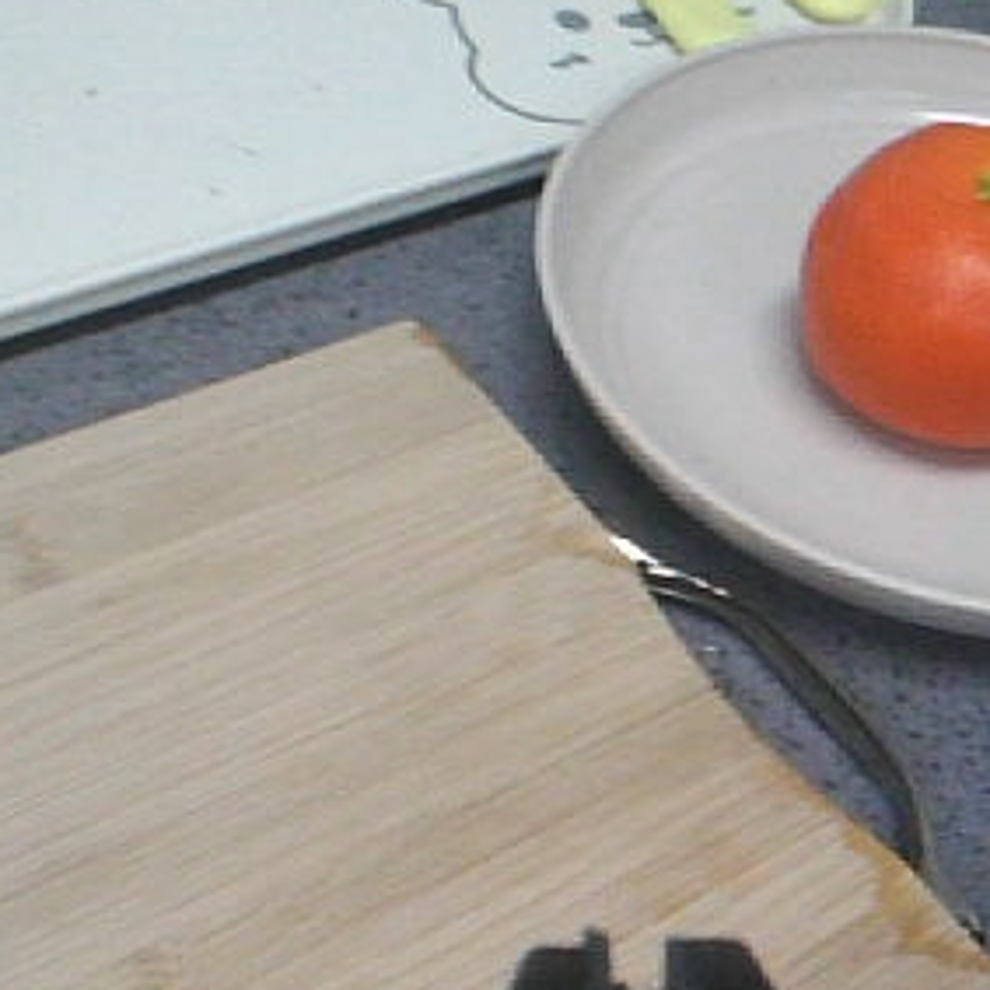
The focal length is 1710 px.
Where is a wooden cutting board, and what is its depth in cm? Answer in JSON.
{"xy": [43, 848], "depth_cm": 27.6}
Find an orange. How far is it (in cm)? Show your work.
Pixel: (974, 260)
Endpoints: (970, 124), (970, 449)
Apparent span = 449 - 124 = 325 px
Physical span ≈ 6.9 cm
Depth = focal length × physical span / apparent span = 1710 × 6.9 / 325 = 36.3 cm
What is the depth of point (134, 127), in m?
0.418
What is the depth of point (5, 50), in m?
0.432
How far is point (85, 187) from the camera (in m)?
0.401
